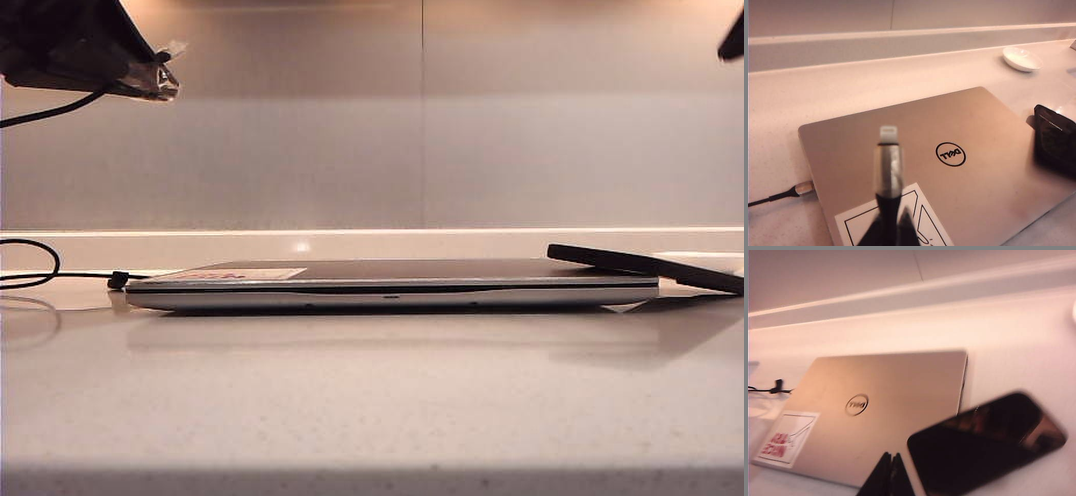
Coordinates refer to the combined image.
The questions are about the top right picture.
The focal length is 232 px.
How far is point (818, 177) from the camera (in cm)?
24.6
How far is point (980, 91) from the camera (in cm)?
42.7
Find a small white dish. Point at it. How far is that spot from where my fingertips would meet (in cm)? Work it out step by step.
Where the fingertips would meet: pixel (893, 216), depth ≈ 9.5 cm
Small white dish: pixel (1022, 58), depth ≈ 60.4 cm
Forward = object depth - fingertip depth = 60.4 - 9.5 = 50.9 cm
Right of the fingertips ≈ 28.5 cm
Down from the fingertips ≈ -20.7 cm
Distance = sqrt(forward^2 + right^2 + down^2) = sqrt(50.9^2 + 28.5^2 + (-20.7)^2) = 61.9 cm
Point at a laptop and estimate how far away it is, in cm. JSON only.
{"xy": [922, 164], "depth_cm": 28.2}
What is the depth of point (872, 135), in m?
0.301
